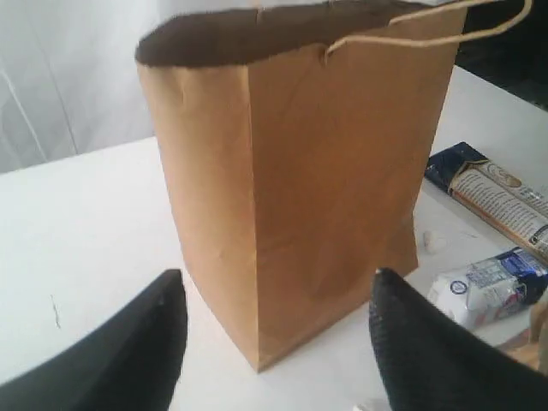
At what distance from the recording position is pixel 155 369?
9.3 cm

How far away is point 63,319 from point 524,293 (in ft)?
1.422

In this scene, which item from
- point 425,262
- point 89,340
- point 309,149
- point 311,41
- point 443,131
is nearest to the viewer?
point 89,340

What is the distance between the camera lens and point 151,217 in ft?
1.675

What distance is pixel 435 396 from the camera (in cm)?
7.8

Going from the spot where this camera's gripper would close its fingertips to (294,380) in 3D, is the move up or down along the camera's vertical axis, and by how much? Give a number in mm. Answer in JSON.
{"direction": "down", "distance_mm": 132}

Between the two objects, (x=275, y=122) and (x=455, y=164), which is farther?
(x=455, y=164)

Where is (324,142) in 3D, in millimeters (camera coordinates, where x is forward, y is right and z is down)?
(281, 35, -29)

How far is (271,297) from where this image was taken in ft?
1.016

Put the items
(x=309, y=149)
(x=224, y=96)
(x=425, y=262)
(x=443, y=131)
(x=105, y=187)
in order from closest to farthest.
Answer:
(x=224, y=96), (x=309, y=149), (x=425, y=262), (x=105, y=187), (x=443, y=131)

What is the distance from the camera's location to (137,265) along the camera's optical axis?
1.491 feet

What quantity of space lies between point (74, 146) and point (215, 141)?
531 mm

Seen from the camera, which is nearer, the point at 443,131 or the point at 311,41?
the point at 311,41

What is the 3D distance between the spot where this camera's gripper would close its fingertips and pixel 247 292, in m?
0.192

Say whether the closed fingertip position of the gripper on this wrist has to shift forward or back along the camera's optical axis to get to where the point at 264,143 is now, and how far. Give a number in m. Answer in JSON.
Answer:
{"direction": "forward", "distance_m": 0.122}

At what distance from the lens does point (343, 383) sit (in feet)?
1.175

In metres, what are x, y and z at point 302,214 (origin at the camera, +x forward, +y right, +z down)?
(0.293, 0.021, 0.020)

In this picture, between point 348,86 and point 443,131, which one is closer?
point 348,86

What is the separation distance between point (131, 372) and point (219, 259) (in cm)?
23.7

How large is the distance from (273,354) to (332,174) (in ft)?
0.532

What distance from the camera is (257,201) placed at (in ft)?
0.838

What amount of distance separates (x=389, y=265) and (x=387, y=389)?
32.8 cm

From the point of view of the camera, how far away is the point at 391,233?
16.01 inches

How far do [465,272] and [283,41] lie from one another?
10.43 inches

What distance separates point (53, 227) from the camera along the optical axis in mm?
492

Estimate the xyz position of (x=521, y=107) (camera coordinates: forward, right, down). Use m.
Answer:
(0.756, 0.440, -0.140)

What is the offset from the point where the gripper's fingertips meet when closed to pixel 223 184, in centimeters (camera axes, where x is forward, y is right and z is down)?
(14.3, -3.2, -3.3)
